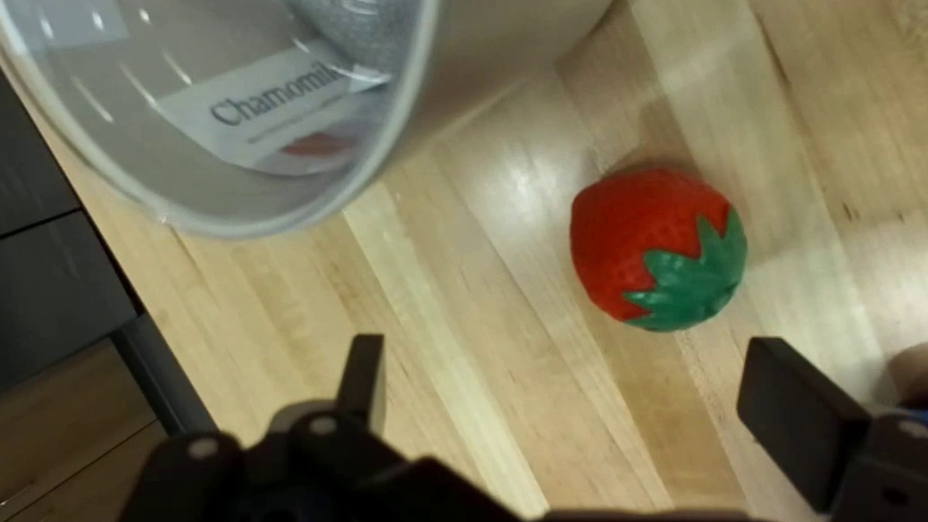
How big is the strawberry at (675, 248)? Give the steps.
True size ≈ 4.4 cm
Opposite edges: (573, 262), (745, 239)
Size in pixels = √((745 − 573)² + (262 − 239)²) = 174 px
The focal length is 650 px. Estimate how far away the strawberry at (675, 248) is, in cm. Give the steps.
Depth = focal length × true size / size in pixels = 650 × 4.4 / 174 = 16.4 cm
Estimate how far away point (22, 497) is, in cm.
209.7
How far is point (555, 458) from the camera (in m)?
0.261
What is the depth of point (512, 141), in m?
0.213
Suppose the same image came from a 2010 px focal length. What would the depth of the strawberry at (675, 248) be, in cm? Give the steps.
Depth = focal length × true size / size in pixels = 2010 × 4.4 / 174 = 50.8 cm
